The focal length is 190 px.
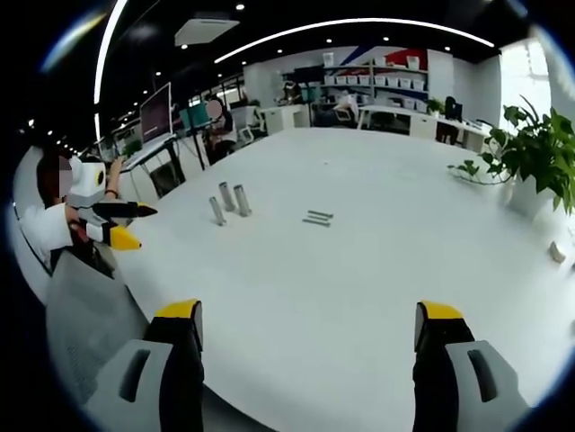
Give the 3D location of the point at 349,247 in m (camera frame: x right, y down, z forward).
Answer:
(0.077, 0.043, 0.286)

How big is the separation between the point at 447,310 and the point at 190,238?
0.41m

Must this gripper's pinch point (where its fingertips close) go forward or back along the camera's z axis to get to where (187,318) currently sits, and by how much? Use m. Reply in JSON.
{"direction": "back", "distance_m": 0.072}

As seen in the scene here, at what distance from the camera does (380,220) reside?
1.083 feet

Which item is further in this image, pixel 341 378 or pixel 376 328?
pixel 376 328

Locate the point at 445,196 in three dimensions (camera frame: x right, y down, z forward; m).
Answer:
(0.361, -0.058, 0.368)

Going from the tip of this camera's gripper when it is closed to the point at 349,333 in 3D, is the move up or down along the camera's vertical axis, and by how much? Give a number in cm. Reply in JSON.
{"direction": "down", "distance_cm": 6.4}

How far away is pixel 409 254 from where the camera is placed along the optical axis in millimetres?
257

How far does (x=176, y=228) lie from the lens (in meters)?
0.38

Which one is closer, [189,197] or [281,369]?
[281,369]

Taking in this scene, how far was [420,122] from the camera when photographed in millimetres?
2048

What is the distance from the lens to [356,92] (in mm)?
4143

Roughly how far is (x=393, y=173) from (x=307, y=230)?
33.0cm

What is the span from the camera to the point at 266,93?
4901 mm

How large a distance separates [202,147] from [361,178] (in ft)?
7.22

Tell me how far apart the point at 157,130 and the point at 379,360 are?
1033 millimetres

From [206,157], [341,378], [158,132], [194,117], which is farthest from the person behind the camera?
[206,157]

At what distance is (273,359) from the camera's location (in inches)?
6.48

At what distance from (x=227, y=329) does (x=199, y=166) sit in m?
2.31

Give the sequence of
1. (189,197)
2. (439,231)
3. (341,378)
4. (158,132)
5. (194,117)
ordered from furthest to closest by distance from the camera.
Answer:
(194,117), (158,132), (189,197), (439,231), (341,378)

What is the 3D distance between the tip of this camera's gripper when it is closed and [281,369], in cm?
10.1

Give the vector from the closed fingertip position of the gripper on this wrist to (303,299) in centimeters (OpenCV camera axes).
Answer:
(0.1, 3.7, 10.0)

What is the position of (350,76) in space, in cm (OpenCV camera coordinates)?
(141.4, -391.0, 399.6)

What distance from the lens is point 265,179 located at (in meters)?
0.52

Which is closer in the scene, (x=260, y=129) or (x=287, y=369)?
(x=287, y=369)

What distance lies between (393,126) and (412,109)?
1256 mm

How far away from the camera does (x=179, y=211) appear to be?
0.44 meters
